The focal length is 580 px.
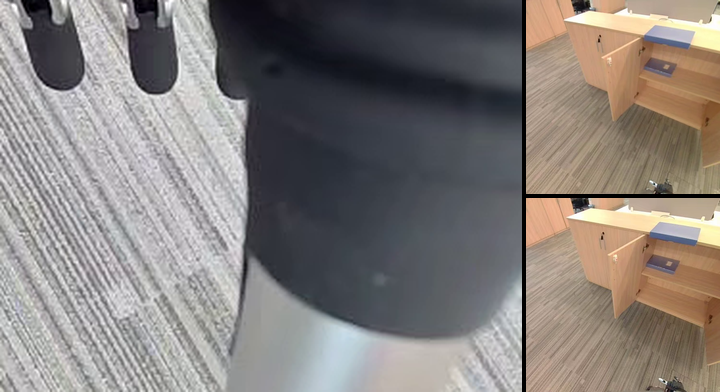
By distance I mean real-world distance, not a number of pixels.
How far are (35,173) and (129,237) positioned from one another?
0.12 meters

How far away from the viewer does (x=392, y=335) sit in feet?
0.23

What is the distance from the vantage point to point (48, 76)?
0.580 ft

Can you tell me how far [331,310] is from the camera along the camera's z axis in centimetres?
6.7

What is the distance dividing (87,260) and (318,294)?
0.58 meters

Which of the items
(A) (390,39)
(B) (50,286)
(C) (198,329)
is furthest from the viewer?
(C) (198,329)

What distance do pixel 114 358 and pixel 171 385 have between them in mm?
69

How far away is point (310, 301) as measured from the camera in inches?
2.66

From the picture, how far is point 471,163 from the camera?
0.182 ft

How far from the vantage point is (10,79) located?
0.63 meters

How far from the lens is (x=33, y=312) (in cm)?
57.2

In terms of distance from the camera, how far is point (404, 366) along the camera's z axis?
72 millimetres

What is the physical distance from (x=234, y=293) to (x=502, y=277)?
637 millimetres

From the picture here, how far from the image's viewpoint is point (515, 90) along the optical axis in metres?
0.05

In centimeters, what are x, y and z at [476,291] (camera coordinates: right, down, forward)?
(2.4, 1.0, 6.6)

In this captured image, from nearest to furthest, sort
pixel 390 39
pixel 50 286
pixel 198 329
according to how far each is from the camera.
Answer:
1. pixel 390 39
2. pixel 50 286
3. pixel 198 329

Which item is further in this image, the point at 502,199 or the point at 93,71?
the point at 93,71

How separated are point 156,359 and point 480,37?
24.15 inches

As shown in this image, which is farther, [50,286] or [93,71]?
[93,71]

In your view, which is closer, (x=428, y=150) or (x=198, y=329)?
(x=428, y=150)

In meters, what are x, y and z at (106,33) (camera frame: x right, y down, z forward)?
(-0.191, -0.202, 0.716)

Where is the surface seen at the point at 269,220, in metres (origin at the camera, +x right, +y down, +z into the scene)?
(0.001, 0.003, 0.066)
